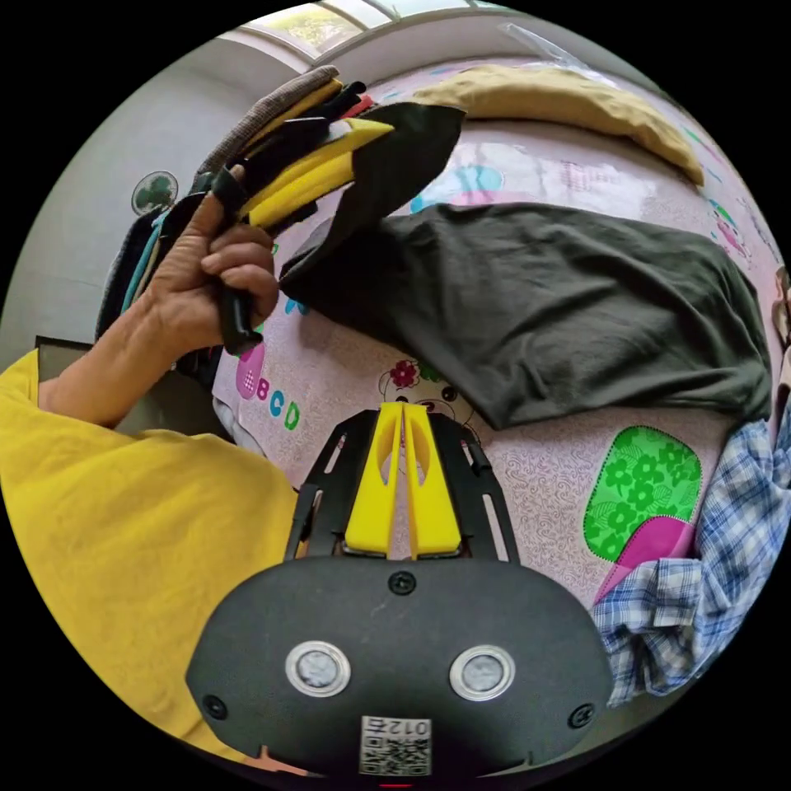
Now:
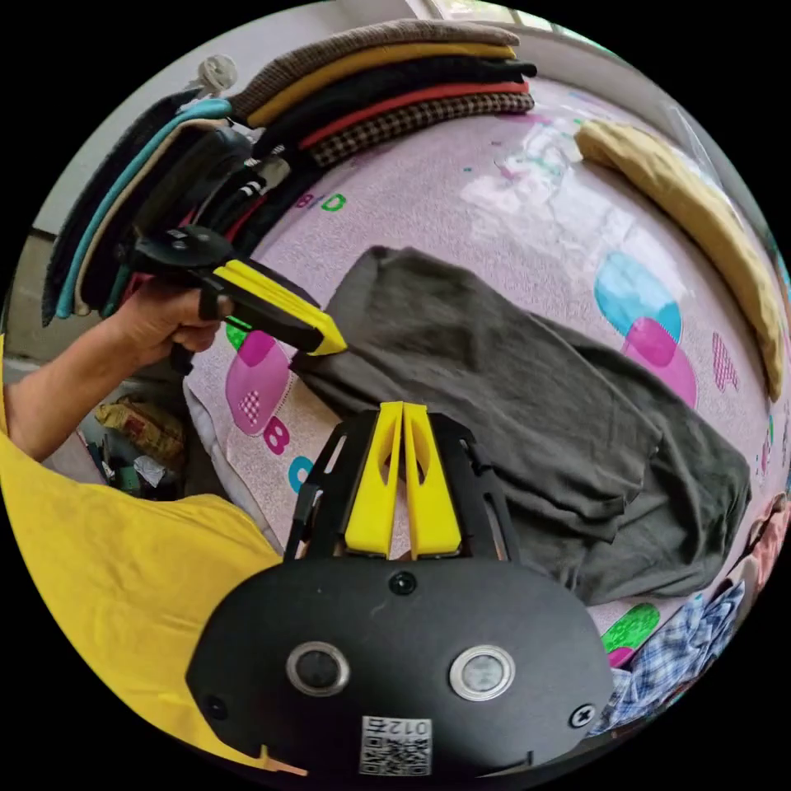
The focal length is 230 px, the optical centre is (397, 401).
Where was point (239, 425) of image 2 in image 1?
[244, 396]
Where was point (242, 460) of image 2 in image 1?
[248, 418]
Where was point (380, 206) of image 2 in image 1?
[296, 240]
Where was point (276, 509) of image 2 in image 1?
[265, 436]
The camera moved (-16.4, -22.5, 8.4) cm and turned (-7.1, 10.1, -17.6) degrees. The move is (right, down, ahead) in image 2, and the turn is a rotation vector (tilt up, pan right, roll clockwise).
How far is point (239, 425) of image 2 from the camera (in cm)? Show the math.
Match in image 1: (244, 396)
Lens distortion: too large to triangulate
Depth by eye ≈ 31.6 cm
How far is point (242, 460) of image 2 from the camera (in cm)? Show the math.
Match in image 1: (248, 418)
Lens distortion: too large to triangulate
Depth by eye ≈ 31.0 cm
